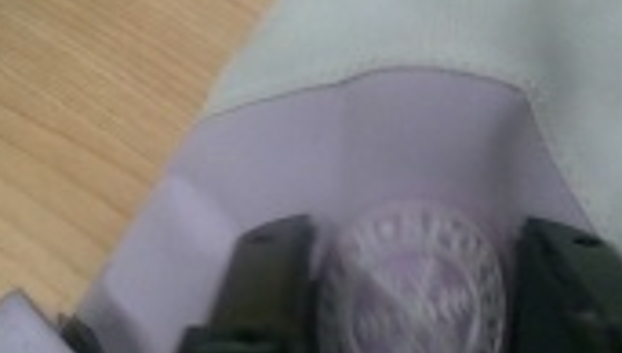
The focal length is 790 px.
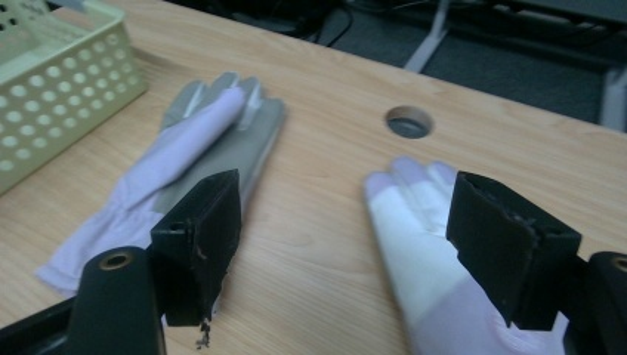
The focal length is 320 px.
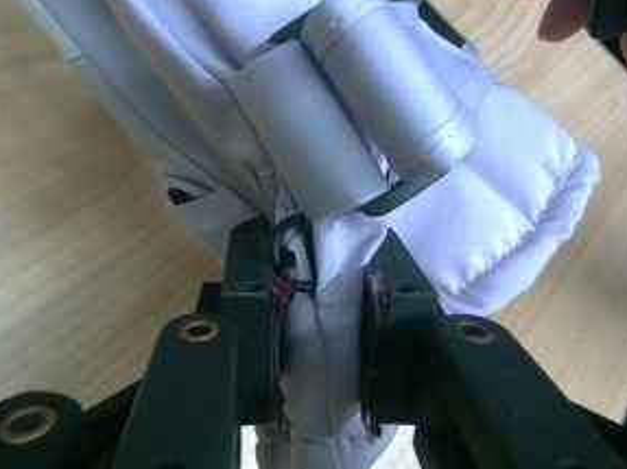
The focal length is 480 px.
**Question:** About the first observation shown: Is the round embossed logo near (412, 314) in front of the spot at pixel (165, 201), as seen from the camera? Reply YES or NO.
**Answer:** YES

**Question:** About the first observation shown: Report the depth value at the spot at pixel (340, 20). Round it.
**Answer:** 13cm

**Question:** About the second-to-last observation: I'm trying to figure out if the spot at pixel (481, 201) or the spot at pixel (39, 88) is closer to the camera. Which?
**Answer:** The spot at pixel (481, 201)

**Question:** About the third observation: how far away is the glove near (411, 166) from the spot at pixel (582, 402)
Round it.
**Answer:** 22cm

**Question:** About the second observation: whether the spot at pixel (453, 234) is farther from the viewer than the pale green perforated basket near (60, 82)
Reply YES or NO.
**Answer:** NO

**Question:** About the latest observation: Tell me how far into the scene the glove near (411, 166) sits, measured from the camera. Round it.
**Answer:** 8cm

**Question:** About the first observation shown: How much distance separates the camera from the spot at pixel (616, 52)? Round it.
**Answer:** 14cm

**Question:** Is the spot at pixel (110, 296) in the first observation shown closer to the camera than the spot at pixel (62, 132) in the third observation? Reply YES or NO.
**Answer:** YES

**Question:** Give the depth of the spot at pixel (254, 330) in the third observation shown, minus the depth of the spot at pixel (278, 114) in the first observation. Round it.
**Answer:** -4cm

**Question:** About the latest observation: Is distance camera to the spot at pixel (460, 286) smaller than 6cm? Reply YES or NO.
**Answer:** NO

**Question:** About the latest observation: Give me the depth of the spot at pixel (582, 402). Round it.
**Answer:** 24cm

